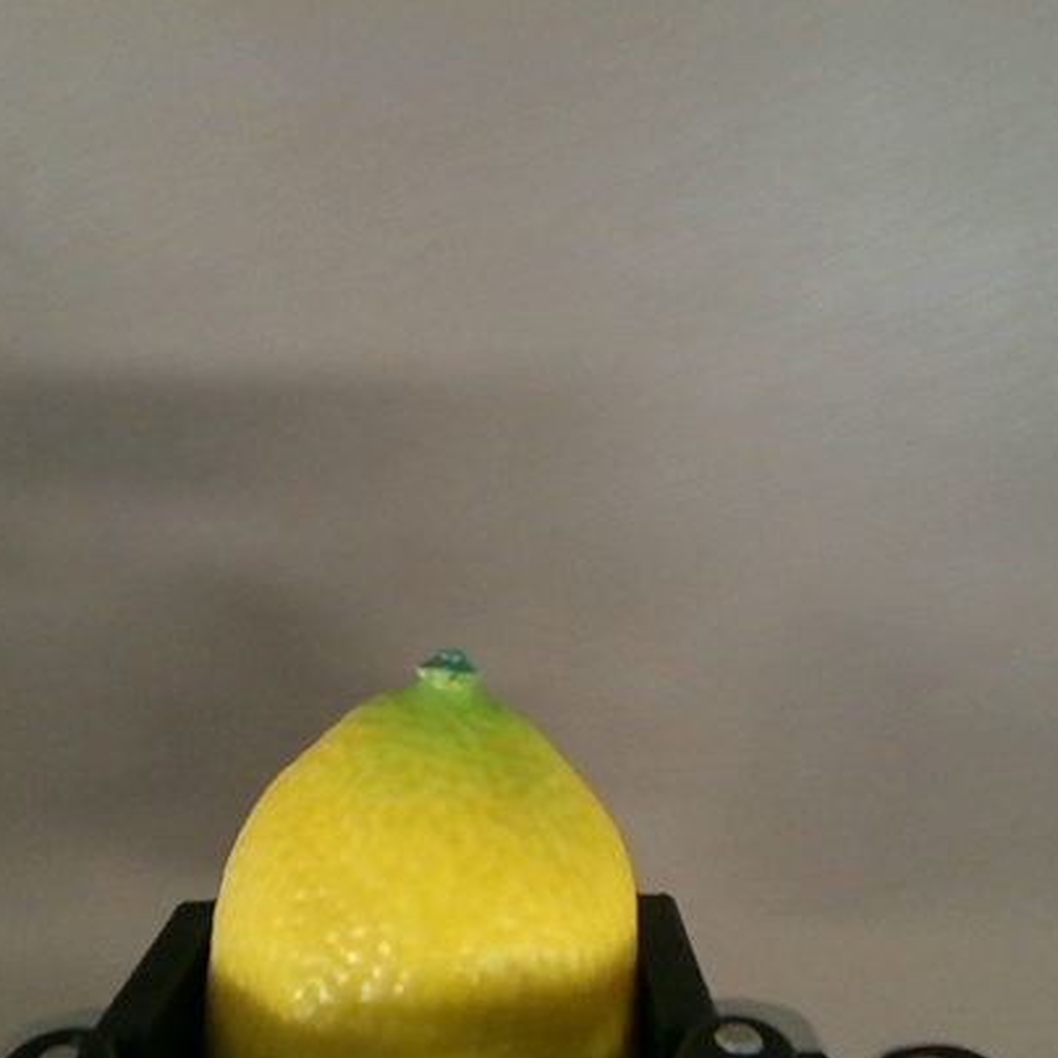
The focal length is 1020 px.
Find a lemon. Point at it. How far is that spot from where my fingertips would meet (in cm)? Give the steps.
Where the fingertips would meet: pixel (426, 936), depth ≈ 16.4 cm
Lemon: pixel (425, 917), depth ≈ 11.4 cm
Ahead = object depth − fingertip depth = 11.4 − 16.4 = -5.0 cm
Right of the fingertips ≈ 0.3 cm
Down from the fingertips ≈ -2.0 cm
Distance = √(ahead² + right² + down²) = √((-5.0)² + 0.3² + (-2.0)²) = 5.4 cm
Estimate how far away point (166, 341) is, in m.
0.27
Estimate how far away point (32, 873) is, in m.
0.30
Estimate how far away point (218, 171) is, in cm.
25.5
